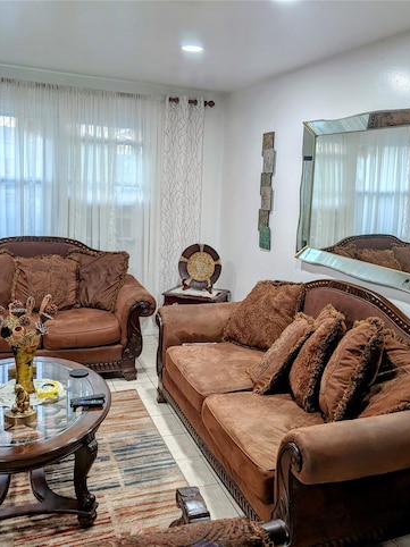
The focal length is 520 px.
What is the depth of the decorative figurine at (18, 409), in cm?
228.7
